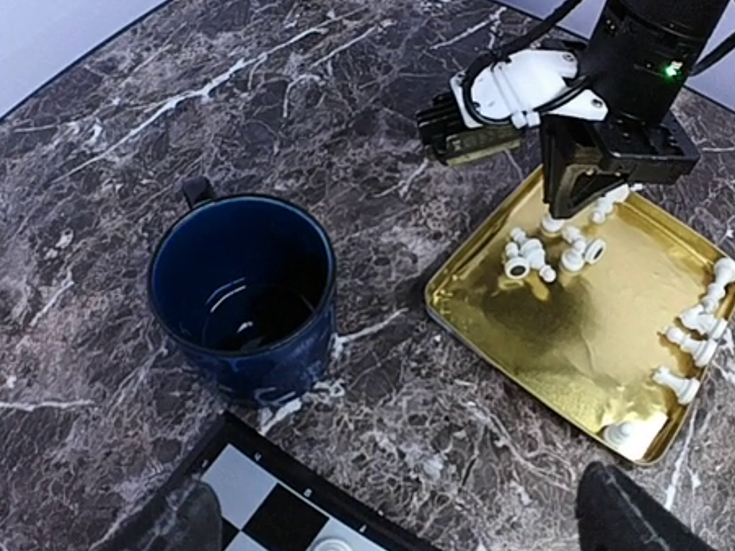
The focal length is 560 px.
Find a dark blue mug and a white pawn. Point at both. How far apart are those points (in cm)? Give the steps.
Dark blue mug: pixel (243, 271), depth ≈ 31.0 cm
White pawn: pixel (699, 348), depth ≈ 30.4 cm
Offset in the image plane ≈ 28.1 cm
Depth offset = 31.0 − 30.4 = 0.6 cm
Distance = √(offset in the image plane² + depth offset²) = √(28.1² + 0.6²) = 28.1 cm
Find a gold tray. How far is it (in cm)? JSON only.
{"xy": [576, 339], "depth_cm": 32.2}
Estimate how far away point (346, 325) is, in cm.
32.6
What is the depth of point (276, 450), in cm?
26.3
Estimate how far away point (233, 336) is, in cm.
30.9
